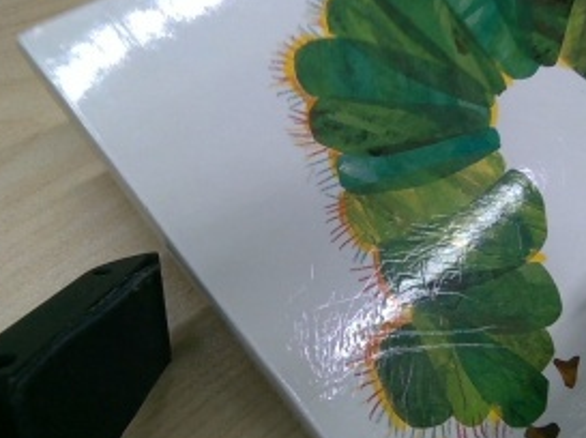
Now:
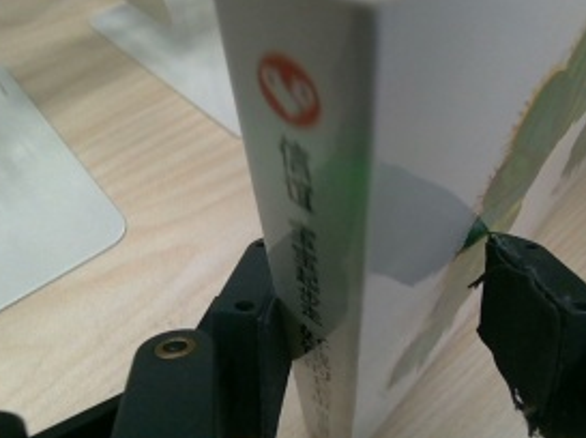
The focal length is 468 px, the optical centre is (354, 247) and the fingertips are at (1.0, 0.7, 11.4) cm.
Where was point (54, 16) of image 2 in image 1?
out of view
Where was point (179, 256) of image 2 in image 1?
[10, 136]
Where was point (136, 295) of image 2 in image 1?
out of view
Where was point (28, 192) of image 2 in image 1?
out of view
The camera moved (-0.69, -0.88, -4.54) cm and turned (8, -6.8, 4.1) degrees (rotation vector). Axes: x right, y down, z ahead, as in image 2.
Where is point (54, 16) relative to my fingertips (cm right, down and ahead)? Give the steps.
In image 1: out of view, so can't triangulate
Estimated depth: about 25.4 cm
Right of the camera: about -16.5 cm
Down from the camera: about -12.7 cm
Offset = (right, down, depth) - fingertips = (-16.5, -12.7, 25.4) - (1.0, 0.7, 11.4) = (-17.5, -13.4, 14.0) cm
Is that point where the fingertips would close? no
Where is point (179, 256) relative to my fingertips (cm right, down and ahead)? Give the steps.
In image 1: (10, 136)
Lens distortion: small
Corrected for the turn = (10, 136) rotated by (-8, 6.8, -4.1) degrees = (90, 229)
Disparity in x = 90 - 179 = -89 px
Pixels from centre = 90 - 354 = -264 px
Depth = (focal length * move right - pixels from centre * move ahead) / disparity = (468 * (-0.69) - (-264) * (-4.54)) / (-89) = (-322.92 - 1198.56) / (-89) = -1521.48 / (-89) = 17.1 cm
Right of the camera = (x - centre x) * depth / focal length = (179 - 354) * 17.1 / 468 = -6.4 cm
Down from the camera = (y - centre y) * depth / focal length = (256 - 247) * 17.1 / 468 = 0.3 cm
Offset = (right, down, depth) - fingertips = (-6.4, 0.3, 17.1) - (1.0, 0.7, 11.4) = (-7.4, -0.4, 5.7) cm
Is that point where the fingertips would close? no
